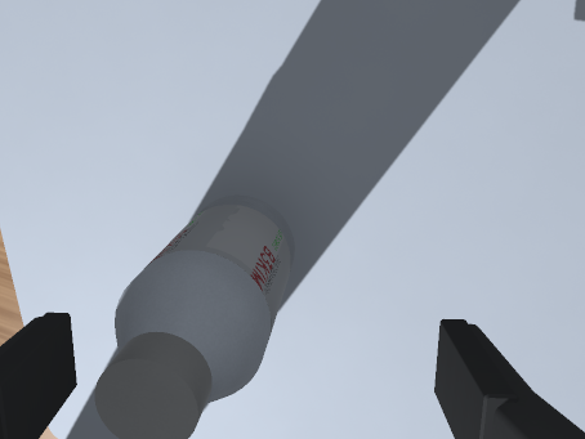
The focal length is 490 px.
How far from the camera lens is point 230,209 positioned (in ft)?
0.702

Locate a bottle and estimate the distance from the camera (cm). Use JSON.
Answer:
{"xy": [196, 322], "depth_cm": 15.0}

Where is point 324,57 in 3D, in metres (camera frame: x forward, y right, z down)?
(0.208, 0.014, -0.071)

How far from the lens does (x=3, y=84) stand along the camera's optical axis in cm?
23.1

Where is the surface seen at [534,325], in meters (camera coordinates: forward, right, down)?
(0.237, 0.115, 0.050)

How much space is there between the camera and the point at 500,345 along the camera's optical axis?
0.796ft

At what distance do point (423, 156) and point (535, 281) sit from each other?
0.262 feet

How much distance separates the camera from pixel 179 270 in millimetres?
159

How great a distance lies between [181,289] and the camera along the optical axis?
0.155m

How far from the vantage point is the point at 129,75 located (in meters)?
0.222

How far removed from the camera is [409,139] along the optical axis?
0.705 feet

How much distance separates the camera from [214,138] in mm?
226
